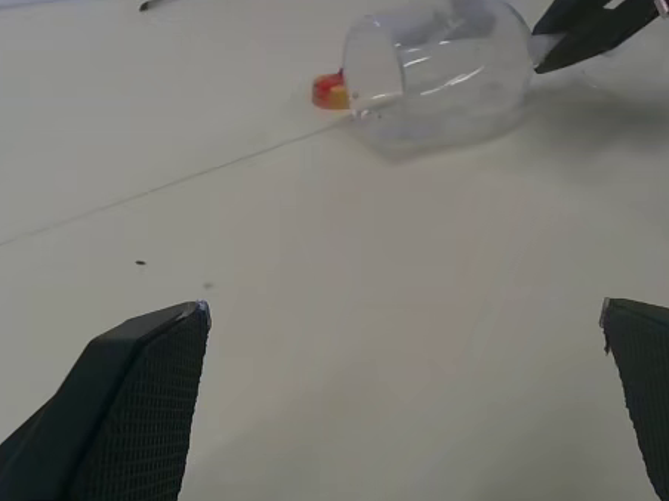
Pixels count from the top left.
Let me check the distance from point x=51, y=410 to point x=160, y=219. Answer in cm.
Roughly 19.0 centimeters.
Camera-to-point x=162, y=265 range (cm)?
22.3 centimeters or so.
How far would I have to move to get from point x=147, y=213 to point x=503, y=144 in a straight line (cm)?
Looks like 18.1 centimeters.
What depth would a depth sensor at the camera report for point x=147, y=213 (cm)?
Point x=147, y=213 sits about 25.3 centimeters away.
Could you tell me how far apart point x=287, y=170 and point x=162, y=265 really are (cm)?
Looks like 8.8 centimeters.
